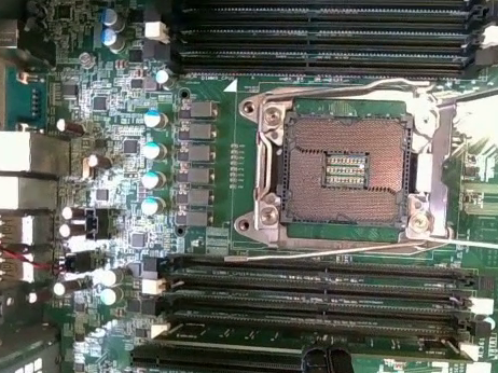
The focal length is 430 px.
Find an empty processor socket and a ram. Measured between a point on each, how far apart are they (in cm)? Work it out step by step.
Empty processor socket: at (345, 168), depth ~ 19.9 cm
Ram: at (274, 334), depth ~ 20.1 cm
Gap in the image plane ~ 8.5 cm
Depth gap = 20.1 - 19.9 = 0.2 cm
Distance = sqrt(gap in the image plane**2 + depth gap**2) = sqrt(8.5**2 + 0.2**2) = 8.5 cm
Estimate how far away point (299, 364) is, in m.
0.200
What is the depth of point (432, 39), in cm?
19.0
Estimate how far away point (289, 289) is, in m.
0.201
